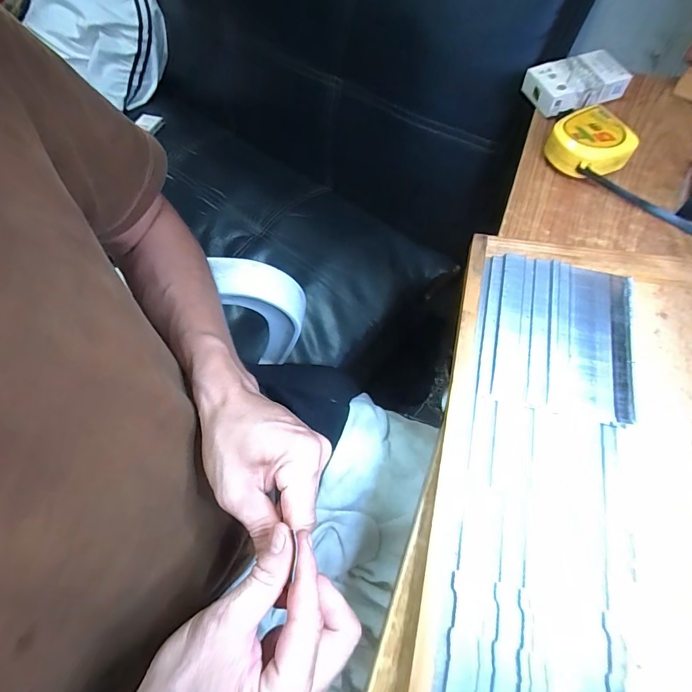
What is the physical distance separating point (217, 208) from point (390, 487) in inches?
29.39

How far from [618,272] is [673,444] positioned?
0.138m

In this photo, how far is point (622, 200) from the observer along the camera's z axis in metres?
0.359

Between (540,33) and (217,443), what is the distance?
0.664m

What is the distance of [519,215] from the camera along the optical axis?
0.364 m

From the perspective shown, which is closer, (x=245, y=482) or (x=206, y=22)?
(x=245, y=482)

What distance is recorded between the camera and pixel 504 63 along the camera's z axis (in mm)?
568

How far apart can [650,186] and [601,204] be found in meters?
0.051

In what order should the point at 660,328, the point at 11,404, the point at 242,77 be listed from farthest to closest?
1. the point at 242,77
2. the point at 660,328
3. the point at 11,404

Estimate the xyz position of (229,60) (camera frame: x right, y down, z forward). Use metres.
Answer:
(-0.283, -0.692, 0.929)

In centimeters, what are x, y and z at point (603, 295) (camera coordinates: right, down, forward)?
(21.0, -4.1, 31.2)

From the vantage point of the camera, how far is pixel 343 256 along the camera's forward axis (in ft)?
2.483

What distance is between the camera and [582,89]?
1.306 feet

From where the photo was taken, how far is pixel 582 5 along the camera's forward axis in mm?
506

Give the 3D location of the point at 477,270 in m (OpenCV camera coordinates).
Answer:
(0.108, -0.062, 0.314)

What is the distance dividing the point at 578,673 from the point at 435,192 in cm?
77.4

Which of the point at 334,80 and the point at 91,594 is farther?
the point at 334,80

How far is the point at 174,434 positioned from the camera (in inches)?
10.44

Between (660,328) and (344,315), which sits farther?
(344,315)

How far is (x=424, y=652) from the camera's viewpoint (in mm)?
216

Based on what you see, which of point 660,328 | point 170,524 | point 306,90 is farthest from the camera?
point 306,90

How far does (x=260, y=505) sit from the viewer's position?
26.0cm

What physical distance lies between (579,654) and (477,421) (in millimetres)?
138
